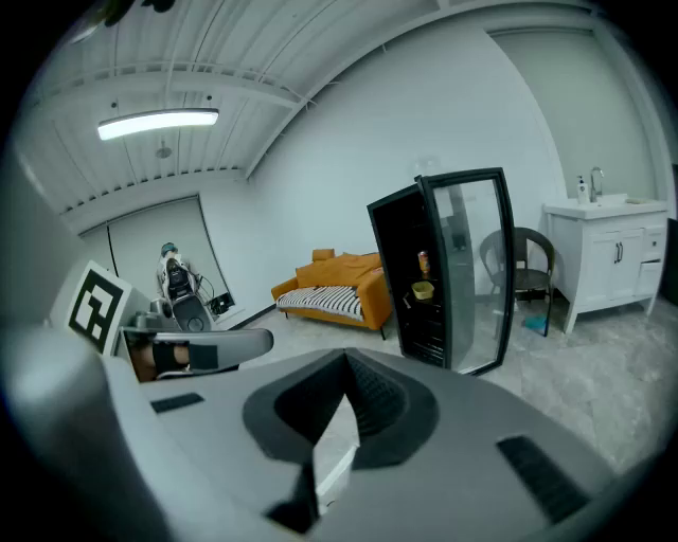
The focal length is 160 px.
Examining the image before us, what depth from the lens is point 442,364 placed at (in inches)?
31.35

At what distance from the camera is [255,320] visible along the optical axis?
264.3cm

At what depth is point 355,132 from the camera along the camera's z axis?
131.2 cm

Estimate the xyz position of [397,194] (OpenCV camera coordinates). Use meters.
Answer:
(0.241, -0.331, 0.635)

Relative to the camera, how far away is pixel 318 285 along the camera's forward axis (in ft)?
6.946

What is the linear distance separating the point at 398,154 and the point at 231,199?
2.979 metres

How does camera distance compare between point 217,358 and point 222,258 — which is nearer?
point 217,358

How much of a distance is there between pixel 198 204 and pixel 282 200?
5.443 ft

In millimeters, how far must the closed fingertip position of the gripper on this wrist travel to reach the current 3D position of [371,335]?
1438

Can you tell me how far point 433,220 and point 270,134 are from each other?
269.6 centimetres

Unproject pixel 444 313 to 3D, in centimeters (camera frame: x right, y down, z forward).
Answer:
(42.3, 17.9, 58.6)

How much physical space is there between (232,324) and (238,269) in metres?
0.985

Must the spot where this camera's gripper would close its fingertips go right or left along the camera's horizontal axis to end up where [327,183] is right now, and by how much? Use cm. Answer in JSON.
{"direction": "left", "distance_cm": 16.1}

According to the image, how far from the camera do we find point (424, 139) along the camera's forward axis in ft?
3.181

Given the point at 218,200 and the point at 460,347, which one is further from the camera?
the point at 218,200

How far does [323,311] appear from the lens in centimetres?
153.0

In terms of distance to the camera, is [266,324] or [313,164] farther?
[266,324]

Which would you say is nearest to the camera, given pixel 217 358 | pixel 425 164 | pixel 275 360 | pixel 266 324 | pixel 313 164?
pixel 217 358

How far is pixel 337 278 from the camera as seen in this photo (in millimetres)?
1845

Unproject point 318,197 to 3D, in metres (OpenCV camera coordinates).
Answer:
(-0.299, -0.923, 1.902)

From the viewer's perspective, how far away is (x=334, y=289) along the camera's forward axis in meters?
1.784

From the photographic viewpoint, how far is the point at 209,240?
2.371 metres

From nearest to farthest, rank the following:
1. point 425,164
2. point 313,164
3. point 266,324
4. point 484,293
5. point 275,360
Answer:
point 484,293
point 425,164
point 275,360
point 313,164
point 266,324

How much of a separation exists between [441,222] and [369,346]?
3.659 ft

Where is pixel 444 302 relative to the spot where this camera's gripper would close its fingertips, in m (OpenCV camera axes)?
(0.415, 0.073, 0.464)

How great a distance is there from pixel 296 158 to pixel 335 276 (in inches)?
68.90

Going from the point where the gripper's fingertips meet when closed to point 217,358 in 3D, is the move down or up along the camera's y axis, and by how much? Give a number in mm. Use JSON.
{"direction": "down", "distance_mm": 20}
